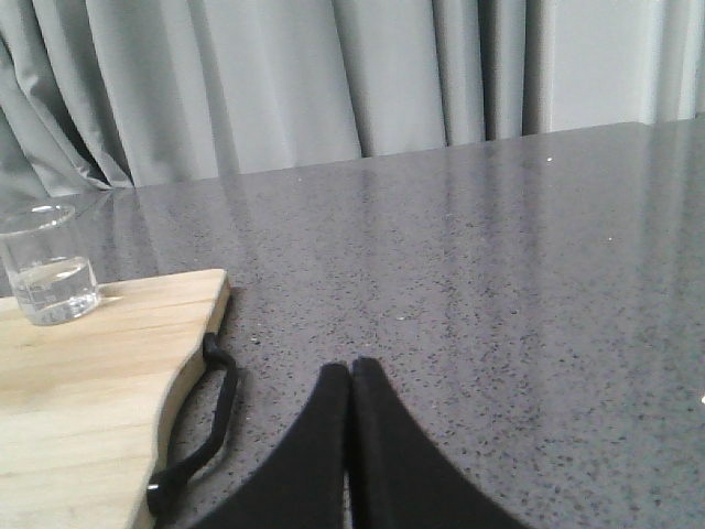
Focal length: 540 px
Query: How far is the black strap handle in front of your fingers, counting only the direction they point in centimetres? Just the number.
Result: 6.1
Query: Do you need to move left to be aligned with the black strap handle? Yes or no?
Result: yes
Query: In the wrist camera, up or down from the end effector centerline, how far is the black strap handle in centimetres?
Result: down: 8.0
